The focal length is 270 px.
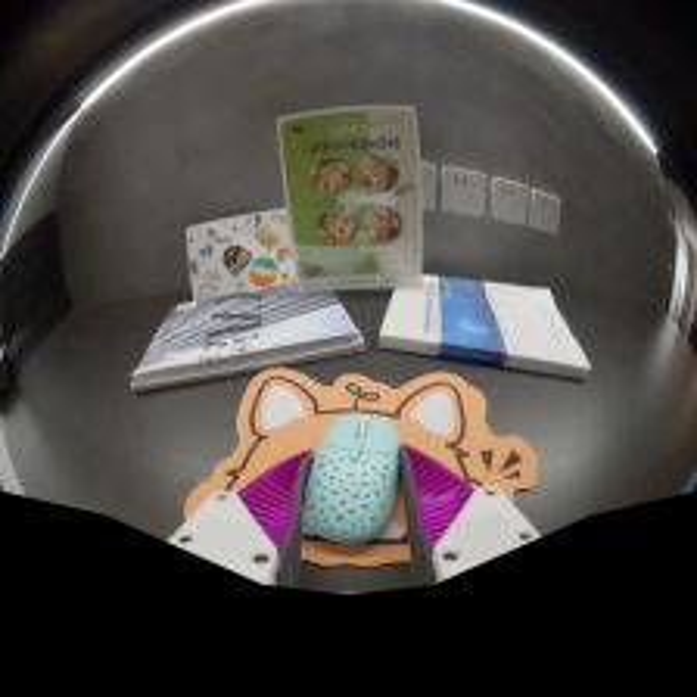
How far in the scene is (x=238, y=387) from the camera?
0.275m

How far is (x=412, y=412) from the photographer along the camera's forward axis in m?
0.237

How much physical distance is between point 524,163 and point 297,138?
0.432 meters

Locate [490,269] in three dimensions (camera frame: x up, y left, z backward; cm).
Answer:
(16.1, -28.9, -48.8)

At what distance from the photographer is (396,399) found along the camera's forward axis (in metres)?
0.251

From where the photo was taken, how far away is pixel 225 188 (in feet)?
1.366

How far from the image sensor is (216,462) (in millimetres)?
195

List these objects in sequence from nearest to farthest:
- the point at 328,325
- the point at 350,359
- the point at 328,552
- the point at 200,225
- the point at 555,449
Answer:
1. the point at 328,552
2. the point at 555,449
3. the point at 350,359
4. the point at 328,325
5. the point at 200,225

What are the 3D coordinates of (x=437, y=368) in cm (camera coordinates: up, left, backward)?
(-2.4, -9.9, -29.6)

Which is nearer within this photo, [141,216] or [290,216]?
[290,216]

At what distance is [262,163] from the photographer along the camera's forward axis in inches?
15.51

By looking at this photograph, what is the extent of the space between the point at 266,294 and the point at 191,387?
228mm

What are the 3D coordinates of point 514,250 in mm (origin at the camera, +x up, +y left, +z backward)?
(201, -343, -460)

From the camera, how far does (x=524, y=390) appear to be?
0.259 m

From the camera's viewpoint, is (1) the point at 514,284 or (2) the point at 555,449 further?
(1) the point at 514,284

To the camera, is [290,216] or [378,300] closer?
[290,216]

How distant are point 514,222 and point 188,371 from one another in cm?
60.7

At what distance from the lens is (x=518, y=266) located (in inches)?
18.79

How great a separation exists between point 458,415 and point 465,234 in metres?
0.376

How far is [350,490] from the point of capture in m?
0.129

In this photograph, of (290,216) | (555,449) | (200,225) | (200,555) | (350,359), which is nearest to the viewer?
(200,555)

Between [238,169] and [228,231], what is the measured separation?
0.418 ft

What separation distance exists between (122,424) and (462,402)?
368 millimetres
